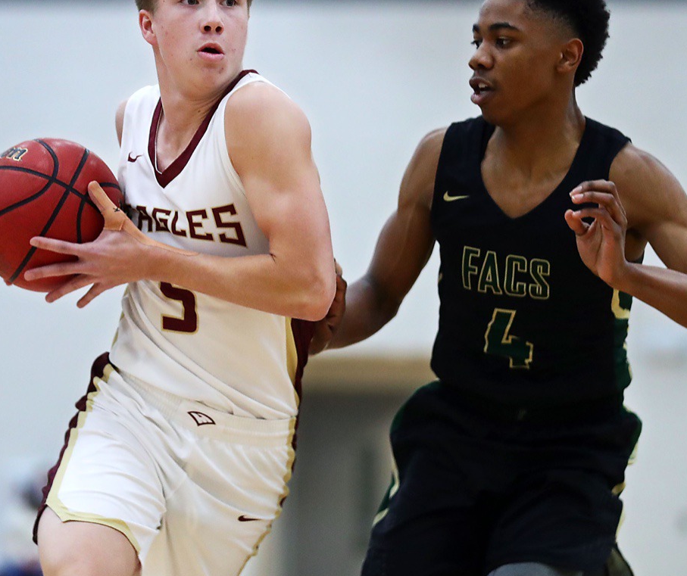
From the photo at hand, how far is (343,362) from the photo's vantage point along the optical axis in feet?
64.6

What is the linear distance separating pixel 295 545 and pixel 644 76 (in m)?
5.35

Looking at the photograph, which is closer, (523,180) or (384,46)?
(523,180)

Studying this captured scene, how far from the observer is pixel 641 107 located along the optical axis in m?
19.2

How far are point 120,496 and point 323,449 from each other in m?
15.5

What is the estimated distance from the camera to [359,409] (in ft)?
69.2

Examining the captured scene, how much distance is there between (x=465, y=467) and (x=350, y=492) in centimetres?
1447

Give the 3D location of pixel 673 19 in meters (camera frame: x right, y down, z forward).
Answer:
(2.68, -2.18, 19.37)

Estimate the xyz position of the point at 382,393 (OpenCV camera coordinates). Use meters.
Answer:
(0.34, 0.91, 20.73)

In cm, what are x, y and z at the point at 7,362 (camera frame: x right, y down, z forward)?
(-275, 62, 1964)

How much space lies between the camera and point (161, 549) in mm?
6357

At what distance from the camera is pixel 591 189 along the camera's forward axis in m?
6.04

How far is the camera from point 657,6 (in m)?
19.4

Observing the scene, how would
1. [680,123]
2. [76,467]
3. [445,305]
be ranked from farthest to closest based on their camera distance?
[680,123] > [445,305] > [76,467]

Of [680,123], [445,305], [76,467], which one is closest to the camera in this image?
[76,467]

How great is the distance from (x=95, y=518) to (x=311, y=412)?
51.0 ft

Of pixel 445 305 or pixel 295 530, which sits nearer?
pixel 445 305

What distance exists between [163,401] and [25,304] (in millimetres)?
13550

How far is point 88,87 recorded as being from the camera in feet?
65.2

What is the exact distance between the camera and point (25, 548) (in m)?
17.7

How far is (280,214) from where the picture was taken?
5.97 metres

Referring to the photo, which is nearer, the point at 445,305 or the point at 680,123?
the point at 445,305

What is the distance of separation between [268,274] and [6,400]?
45.5 ft
